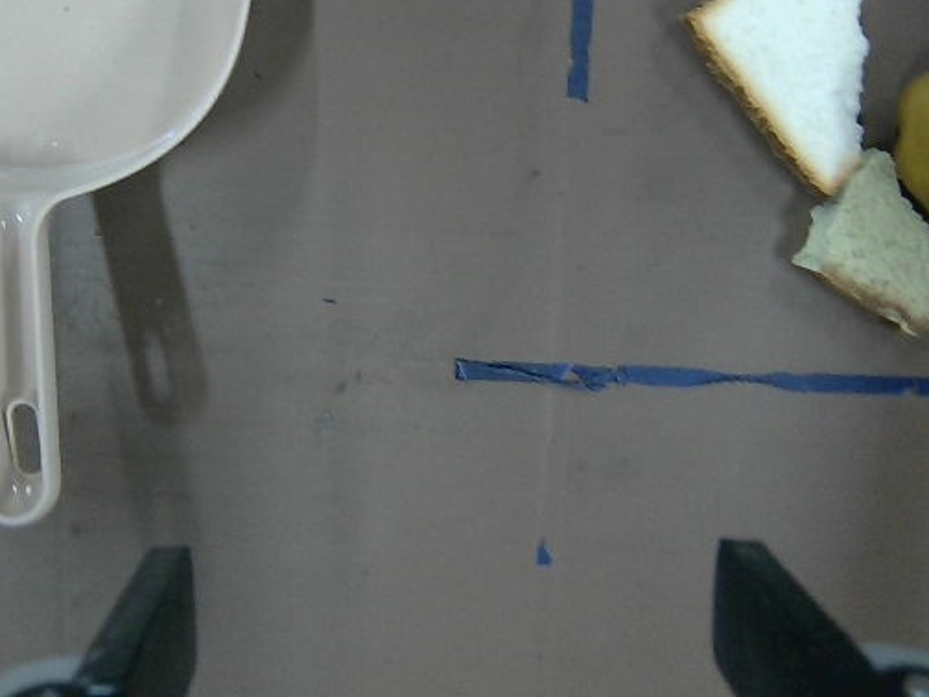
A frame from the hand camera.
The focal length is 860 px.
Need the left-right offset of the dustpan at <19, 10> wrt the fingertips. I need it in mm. 186 to the left
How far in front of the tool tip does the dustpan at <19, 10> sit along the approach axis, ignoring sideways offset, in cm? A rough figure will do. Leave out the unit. 26
